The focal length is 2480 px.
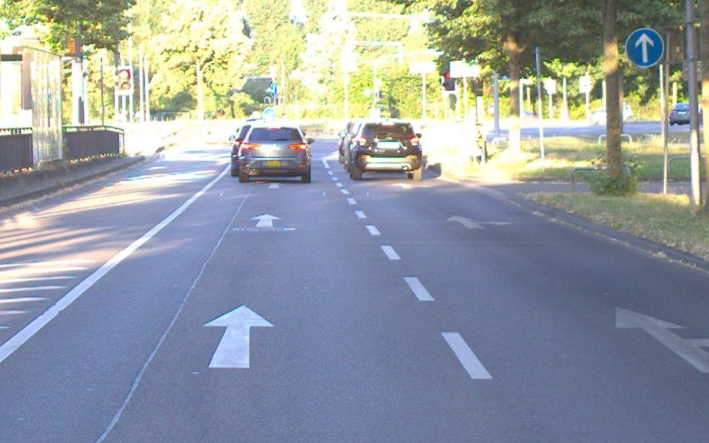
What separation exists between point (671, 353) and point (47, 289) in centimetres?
776

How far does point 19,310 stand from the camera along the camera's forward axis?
800 inches

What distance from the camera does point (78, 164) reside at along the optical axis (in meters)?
58.1

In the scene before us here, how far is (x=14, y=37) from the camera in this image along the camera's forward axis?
5216 cm

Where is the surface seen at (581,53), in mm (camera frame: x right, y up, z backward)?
(6401, 4700, -69939)

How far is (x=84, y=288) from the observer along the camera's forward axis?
2330 centimetres

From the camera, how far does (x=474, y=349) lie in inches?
680

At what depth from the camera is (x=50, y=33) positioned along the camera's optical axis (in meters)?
62.7

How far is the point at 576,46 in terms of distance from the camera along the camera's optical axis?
70.0m

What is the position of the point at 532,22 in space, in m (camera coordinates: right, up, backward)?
(4.44, 4.94, -62.01)

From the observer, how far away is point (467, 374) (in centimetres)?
1551

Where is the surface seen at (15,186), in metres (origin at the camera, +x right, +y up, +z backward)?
(-6.26, 0.64, -45.59)

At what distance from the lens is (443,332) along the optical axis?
1855cm
